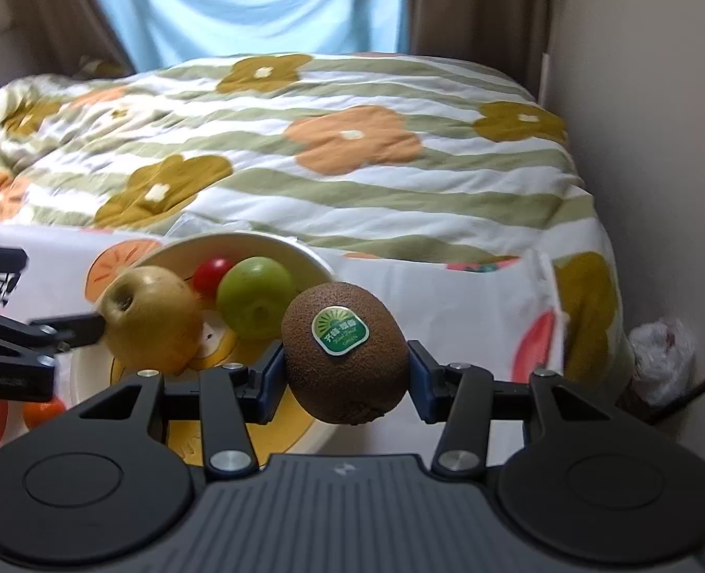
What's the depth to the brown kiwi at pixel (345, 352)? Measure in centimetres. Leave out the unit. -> 11.9
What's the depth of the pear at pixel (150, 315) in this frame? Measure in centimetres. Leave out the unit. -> 20.6
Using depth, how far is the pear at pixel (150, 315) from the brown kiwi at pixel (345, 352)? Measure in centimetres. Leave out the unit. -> 14.5
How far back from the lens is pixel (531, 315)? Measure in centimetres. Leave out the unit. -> 24.9
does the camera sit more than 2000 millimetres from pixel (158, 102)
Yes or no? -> no
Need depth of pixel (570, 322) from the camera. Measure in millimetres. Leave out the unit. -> 458
